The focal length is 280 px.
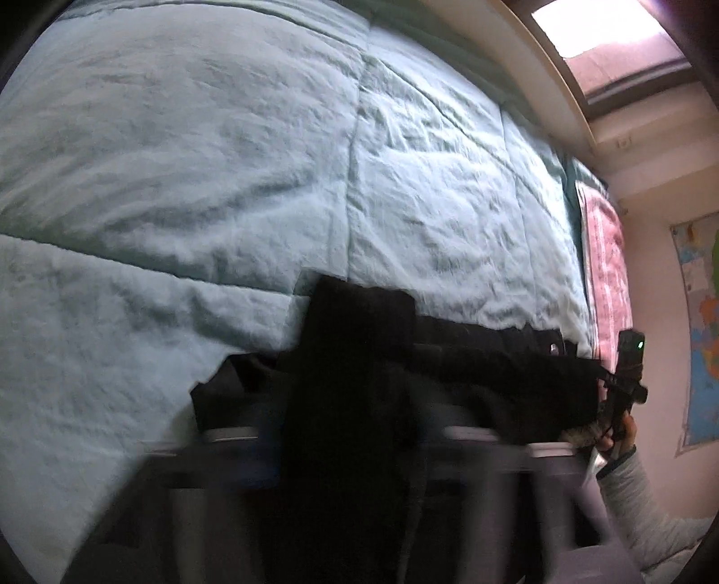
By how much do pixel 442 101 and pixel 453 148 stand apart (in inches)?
4.08

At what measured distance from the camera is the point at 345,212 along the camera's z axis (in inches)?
8.00

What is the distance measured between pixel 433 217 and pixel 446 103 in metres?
0.255

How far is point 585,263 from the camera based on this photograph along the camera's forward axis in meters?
0.634

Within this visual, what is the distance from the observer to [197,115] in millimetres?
136

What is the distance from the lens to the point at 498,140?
0.432 metres

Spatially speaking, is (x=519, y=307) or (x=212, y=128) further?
(x=519, y=307)

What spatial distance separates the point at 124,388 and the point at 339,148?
23.0cm

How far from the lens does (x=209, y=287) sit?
5.51 inches

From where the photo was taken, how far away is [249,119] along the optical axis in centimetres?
16.0

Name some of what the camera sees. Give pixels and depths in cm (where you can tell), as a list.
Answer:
- teal quilt [180, 180]: 13.1 cm
- black garment [360, 360]

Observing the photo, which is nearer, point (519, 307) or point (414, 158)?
point (414, 158)

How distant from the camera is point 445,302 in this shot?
0.257m

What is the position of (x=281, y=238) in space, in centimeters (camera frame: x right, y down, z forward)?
(-4.6, -4.3, 17.0)

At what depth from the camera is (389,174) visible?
23.9 centimetres

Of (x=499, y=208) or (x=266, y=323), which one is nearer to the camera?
(x=266, y=323)

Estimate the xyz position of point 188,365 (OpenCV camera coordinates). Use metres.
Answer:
(-0.089, 0.032, 0.128)

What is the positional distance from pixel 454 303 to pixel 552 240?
0.467 m
